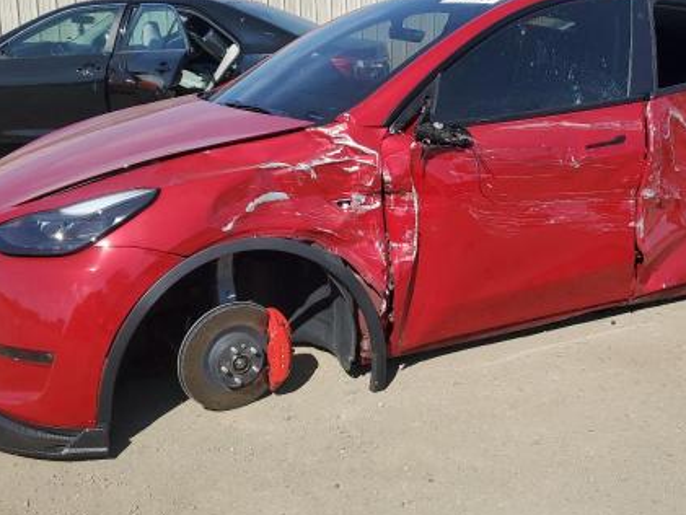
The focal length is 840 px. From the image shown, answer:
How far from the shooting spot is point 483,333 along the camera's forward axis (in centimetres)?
339

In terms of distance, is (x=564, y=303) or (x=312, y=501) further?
(x=564, y=303)

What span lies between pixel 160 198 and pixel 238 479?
0.97 m

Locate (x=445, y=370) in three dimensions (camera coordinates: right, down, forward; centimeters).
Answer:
(43, 47, 351)

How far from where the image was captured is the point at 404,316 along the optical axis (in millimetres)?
3157

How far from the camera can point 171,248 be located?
2782 mm

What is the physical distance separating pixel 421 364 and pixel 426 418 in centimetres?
44

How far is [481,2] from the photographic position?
3.41 meters

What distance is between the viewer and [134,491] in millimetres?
2793

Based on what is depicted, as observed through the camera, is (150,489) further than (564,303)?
No

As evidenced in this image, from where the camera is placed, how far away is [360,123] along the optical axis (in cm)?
302

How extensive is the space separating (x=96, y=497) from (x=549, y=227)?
191cm

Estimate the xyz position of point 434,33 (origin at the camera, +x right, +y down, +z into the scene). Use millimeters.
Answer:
(364, -895, 3280)

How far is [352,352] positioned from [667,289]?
1540 millimetres

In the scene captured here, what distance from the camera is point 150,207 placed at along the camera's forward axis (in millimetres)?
2773

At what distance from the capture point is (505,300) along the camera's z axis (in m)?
3.32

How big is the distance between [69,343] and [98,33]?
5.22 metres

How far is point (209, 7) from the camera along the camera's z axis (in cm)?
679

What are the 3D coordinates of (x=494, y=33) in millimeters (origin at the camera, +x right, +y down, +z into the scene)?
(594, -879, 3206)

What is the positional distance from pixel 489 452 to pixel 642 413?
0.67 metres

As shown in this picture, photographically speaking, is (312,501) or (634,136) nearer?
(312,501)
